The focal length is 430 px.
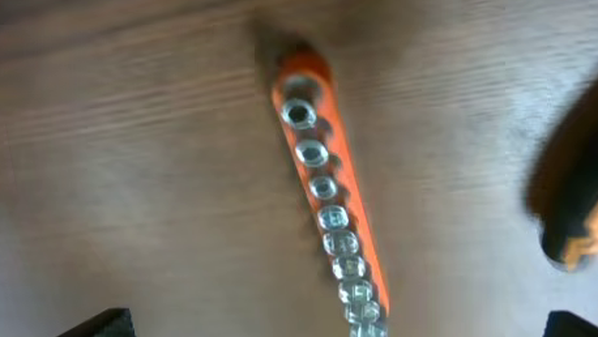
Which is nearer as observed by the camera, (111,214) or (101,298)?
(111,214)

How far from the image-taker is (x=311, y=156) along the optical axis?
0.12m

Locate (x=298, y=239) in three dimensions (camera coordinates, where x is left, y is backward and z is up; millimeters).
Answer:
(0, -169, -28)

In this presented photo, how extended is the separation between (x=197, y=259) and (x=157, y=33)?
0.323 ft

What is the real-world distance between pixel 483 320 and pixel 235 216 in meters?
0.13

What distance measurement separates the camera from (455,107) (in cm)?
12.4

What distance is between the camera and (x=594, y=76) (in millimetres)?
113

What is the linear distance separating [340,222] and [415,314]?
0.09m

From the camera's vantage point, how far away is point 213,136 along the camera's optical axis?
0.14m

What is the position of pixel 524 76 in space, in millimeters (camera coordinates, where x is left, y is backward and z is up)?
(-64, -115, 26)

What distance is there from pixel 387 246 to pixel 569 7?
0.336 feet

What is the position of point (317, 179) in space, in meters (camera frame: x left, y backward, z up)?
(-0.006, -0.122, -0.003)

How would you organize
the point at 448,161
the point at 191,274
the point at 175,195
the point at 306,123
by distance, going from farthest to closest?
the point at 191,274, the point at 175,195, the point at 448,161, the point at 306,123

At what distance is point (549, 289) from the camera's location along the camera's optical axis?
17.5 centimetres

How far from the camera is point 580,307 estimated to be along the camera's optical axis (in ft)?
0.60

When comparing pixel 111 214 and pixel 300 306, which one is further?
pixel 300 306

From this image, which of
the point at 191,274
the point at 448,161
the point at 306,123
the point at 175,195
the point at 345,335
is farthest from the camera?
the point at 345,335

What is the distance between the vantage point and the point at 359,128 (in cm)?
13.2

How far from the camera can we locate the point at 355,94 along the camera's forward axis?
0.12 metres

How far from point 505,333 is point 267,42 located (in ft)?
0.60

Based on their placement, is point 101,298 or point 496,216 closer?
point 496,216

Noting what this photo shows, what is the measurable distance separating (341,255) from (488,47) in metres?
0.08

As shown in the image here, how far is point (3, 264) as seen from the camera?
0.650ft
